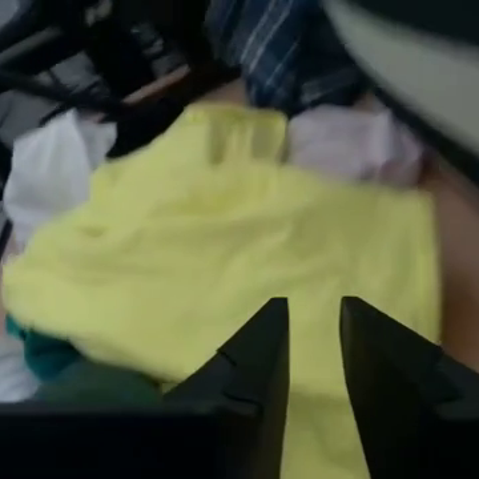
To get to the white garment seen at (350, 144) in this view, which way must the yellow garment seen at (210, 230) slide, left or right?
right
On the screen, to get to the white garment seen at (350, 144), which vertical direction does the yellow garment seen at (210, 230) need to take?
up
